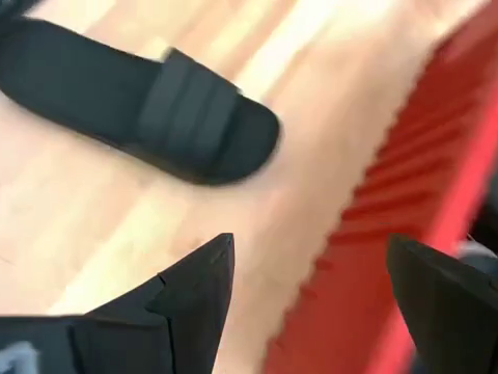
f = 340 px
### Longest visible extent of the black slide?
around 26.1 centimeters

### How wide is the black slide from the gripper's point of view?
around 9.0 centimeters

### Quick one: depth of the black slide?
around 31.2 centimeters

